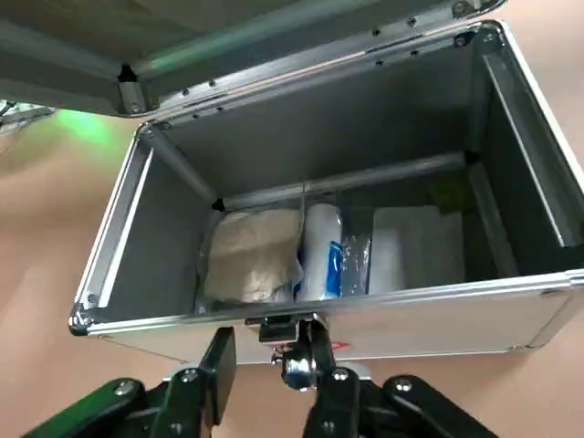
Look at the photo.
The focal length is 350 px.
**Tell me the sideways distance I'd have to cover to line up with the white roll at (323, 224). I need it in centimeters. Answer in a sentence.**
The arm's lateral step to align the jaws with the white roll at (323, 224) is 3.2 centimeters right.

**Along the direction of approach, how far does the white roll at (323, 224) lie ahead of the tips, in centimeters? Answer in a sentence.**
Projected onto the approach axis, the distance from the fingertips to the white roll at (323, 224) comes to 12.5 centimeters.

